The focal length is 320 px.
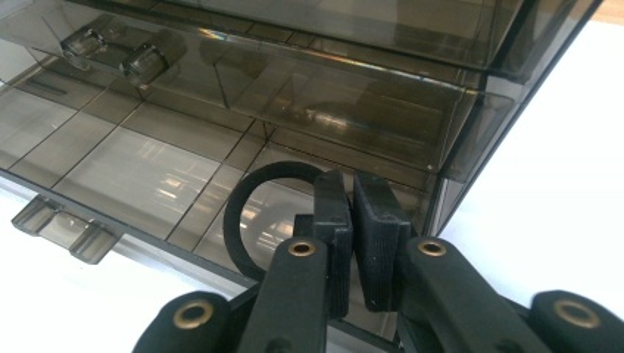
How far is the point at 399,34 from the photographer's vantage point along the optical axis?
0.200ft

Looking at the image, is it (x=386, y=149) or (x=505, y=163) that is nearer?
(x=386, y=149)

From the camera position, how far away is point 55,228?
103 mm

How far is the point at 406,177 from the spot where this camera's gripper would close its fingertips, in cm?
2.8

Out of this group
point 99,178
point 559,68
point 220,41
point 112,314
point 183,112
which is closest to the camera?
point 220,41

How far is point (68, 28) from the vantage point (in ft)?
0.356

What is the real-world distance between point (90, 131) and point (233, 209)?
10.0 cm

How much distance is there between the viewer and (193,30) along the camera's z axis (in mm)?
85

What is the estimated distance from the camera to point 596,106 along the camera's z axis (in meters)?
0.162

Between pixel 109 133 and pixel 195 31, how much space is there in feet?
0.307

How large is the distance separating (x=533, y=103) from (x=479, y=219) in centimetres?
8.3

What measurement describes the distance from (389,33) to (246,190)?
0.064m

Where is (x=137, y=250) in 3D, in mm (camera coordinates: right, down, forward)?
(-62, 27, 113)

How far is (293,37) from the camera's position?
0.230 ft

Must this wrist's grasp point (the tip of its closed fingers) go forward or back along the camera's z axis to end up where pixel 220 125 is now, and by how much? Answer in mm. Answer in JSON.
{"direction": "forward", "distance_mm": 39}

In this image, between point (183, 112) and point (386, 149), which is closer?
point (386, 149)

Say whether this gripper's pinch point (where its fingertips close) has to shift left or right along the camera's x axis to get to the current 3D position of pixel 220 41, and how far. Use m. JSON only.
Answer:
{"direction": "left", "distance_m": 0.032}

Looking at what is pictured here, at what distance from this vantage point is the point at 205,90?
10.2cm

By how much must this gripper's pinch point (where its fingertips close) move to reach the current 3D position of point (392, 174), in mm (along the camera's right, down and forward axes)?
(21, -7, 6)

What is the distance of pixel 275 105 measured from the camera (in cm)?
8.9

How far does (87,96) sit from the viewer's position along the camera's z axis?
0.165 metres

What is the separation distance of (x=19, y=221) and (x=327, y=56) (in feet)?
0.363

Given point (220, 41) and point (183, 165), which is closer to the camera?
point (220, 41)

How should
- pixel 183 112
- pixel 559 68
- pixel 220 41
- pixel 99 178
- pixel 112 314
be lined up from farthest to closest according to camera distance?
pixel 559 68 > pixel 183 112 > pixel 99 178 > pixel 112 314 > pixel 220 41

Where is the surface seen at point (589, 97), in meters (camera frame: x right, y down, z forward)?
(0.145, -0.041, 0.166)

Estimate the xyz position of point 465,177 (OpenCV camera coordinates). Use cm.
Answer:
(3.8, 0.0, 7.9)

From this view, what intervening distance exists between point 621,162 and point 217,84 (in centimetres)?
17.4
